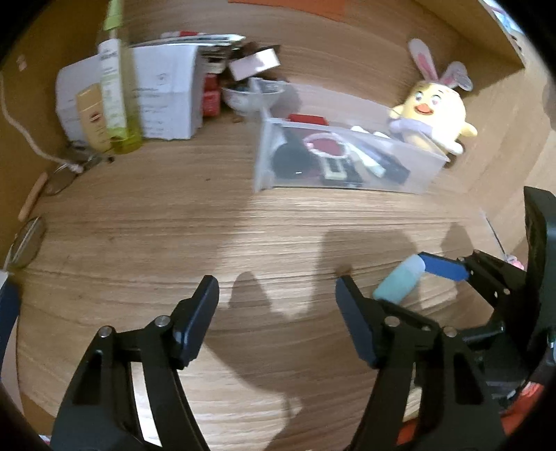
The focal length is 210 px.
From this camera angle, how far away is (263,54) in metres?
0.246

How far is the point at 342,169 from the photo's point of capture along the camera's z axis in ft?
0.675

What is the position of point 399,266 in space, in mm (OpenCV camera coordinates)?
(103, 36, 158)

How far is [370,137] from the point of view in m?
0.174

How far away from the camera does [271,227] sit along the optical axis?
0.181 meters

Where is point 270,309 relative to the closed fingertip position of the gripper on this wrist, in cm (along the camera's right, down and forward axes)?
(-0.4, 2.3, 0.5)

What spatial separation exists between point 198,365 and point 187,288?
0.054m

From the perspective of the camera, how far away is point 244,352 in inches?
4.48

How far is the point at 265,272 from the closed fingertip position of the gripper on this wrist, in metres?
0.024

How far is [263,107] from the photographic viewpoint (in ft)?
0.529

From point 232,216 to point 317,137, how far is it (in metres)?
0.100

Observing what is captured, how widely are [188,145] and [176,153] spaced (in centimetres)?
2.2

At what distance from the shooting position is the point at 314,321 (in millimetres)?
135

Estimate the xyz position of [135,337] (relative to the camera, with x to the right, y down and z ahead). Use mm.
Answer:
(-58, 46, 63)

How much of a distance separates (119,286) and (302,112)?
0.319 metres

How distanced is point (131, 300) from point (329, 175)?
0.689 ft

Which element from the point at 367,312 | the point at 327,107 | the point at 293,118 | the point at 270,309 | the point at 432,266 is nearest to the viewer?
the point at 367,312

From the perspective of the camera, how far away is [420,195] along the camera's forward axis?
265 millimetres

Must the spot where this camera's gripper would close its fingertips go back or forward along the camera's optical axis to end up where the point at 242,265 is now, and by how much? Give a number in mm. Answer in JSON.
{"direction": "forward", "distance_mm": 23}

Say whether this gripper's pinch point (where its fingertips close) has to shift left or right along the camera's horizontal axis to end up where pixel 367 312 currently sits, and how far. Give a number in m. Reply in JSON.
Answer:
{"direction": "right", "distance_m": 0.038}

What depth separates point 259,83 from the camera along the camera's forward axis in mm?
248

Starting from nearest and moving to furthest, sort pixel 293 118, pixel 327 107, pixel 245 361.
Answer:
pixel 245 361, pixel 293 118, pixel 327 107

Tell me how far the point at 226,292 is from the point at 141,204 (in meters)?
0.120

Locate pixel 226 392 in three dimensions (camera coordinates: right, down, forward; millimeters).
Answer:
(-31, 100, 95)

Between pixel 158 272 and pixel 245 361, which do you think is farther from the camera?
pixel 158 272

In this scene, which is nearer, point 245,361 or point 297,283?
point 245,361

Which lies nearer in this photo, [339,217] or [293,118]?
[339,217]
